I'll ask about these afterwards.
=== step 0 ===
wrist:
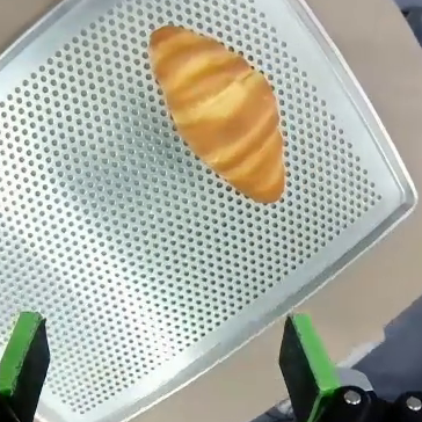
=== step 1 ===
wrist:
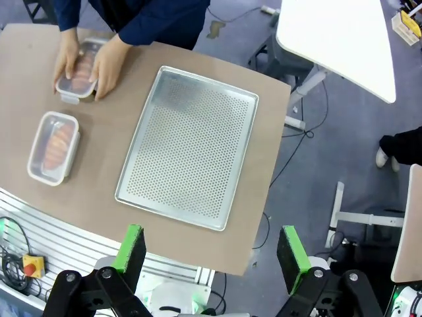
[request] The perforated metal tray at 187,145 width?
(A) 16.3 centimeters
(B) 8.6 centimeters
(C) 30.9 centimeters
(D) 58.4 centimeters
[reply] C
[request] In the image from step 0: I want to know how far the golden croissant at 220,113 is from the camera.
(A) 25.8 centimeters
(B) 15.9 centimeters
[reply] A
